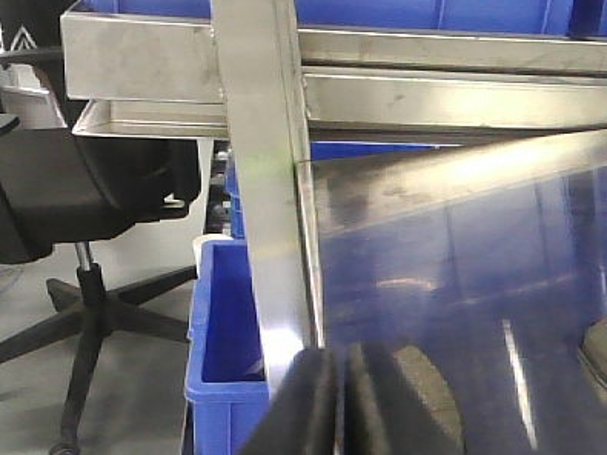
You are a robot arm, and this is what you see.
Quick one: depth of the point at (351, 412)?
3.9in.
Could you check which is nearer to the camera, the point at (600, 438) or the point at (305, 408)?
The point at (305, 408).
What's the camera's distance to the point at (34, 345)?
62.9in.
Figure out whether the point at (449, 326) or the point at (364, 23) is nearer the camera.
The point at (449, 326).
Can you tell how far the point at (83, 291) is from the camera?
62.7in.
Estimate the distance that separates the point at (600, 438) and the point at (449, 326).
4.0in.
